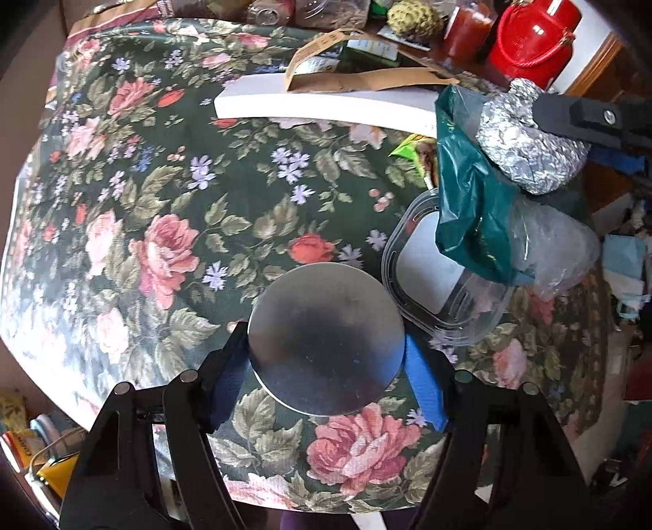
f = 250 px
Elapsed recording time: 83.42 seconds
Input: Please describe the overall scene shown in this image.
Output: The image shows a table covered with a dark floral cloth, viewed from above, with black gripper arms reaching in from the lower edge and holding a round metallic object. Various household items, including plastic packaging, a foil bundle and a red container, are gathered towards the top and right of the table.
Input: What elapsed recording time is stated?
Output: 83.42 seconds
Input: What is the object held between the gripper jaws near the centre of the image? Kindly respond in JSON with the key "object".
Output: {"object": "a round, silver-grey metallic object with a flat top"}
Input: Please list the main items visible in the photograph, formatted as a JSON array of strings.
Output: ["floral tablecloth", "round metallic disc-shaped object", "clear plastic container", "green plastic bag", "crumpled foil bundle", "white flat box", "brown paper strip", "red container", "yellow-green wrapper", "black gripper arms"]
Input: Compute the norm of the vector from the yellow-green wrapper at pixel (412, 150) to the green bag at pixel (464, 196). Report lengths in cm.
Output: Approximately 6.7 centimetres.
